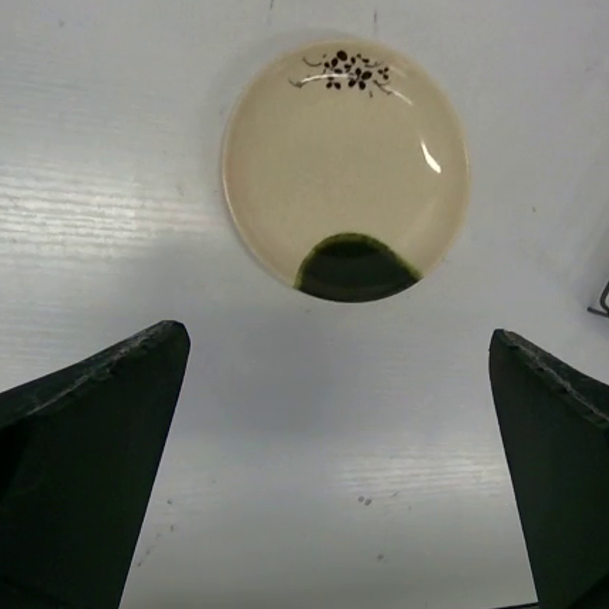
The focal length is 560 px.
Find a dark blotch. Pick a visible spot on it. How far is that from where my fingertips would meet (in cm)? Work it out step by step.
Where the fingertips would meet: at (335, 340), depth ≈ 14.9 cm
Dark blotch: at (356, 271), depth ≈ 32.9 cm
Ahead = object depth - fingertip depth = 32.9 - 14.9 = 18.0 cm
Right of the fingertips ≈ 0.5 cm
Down from the fingertips ≈ -2.1 cm
Straight-line distance = √(ahead² + right² + down²) = √(18.0² + 0.5² + (-2.1)²) = 18.1 cm
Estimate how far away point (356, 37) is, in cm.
32.9
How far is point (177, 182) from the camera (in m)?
0.300
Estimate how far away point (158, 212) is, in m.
0.297
